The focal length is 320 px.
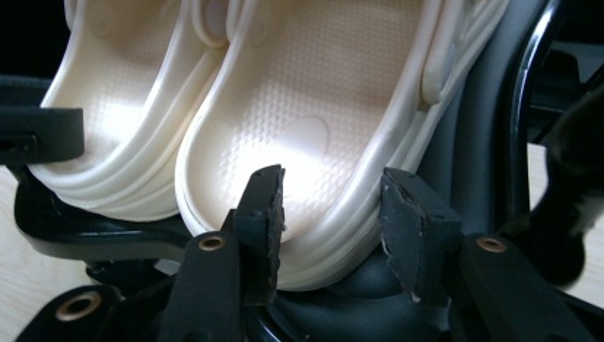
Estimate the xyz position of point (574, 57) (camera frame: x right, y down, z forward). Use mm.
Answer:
(939, -390, 1081)

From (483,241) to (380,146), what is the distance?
3.9 centimetres

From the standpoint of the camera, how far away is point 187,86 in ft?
0.489

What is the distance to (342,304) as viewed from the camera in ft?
0.415

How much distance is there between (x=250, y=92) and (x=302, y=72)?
0.084ft

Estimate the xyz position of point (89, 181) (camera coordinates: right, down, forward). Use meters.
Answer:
(-0.090, 0.005, 0.135)

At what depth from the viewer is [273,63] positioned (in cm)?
14.6

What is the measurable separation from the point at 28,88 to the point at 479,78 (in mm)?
235

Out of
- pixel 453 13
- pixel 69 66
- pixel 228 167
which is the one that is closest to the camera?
pixel 453 13

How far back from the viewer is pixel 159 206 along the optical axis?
0.152 meters

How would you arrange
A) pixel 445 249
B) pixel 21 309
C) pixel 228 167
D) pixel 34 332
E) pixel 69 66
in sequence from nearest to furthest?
pixel 34 332 → pixel 445 249 → pixel 228 167 → pixel 69 66 → pixel 21 309

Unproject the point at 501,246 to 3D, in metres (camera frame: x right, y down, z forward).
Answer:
(0.043, 0.016, 0.068)

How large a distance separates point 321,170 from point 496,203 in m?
0.080

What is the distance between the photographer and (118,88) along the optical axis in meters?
0.174

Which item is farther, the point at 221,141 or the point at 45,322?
the point at 221,141

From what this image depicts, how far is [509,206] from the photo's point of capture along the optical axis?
13.3 centimetres

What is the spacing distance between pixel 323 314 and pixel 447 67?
103 millimetres

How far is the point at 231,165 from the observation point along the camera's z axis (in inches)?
5.39

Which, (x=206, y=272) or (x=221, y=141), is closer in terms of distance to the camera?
(x=206, y=272)

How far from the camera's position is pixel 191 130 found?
0.132 m

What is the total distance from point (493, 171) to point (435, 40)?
0.074 metres

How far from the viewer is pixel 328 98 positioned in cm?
14.1

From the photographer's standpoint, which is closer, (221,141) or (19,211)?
(221,141)
